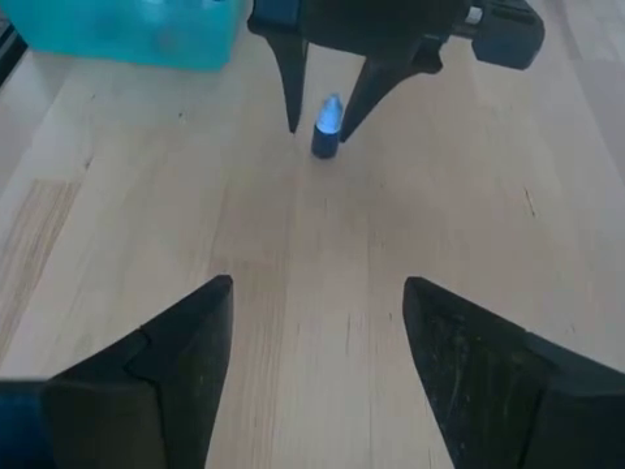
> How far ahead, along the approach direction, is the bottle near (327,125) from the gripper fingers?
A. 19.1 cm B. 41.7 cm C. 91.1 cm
A.
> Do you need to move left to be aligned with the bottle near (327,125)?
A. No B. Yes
A.
